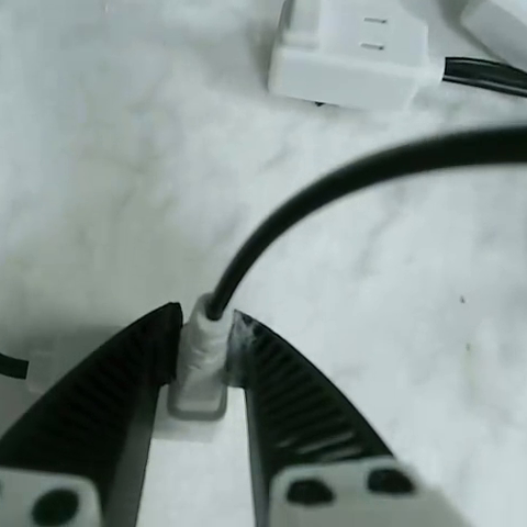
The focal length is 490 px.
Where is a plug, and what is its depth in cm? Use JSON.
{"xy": [197, 368], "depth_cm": 12.3}
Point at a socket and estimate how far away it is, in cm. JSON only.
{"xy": [348, 60], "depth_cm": 18.4}
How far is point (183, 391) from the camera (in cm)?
12.7
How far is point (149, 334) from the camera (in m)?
0.121
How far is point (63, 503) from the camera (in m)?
0.072
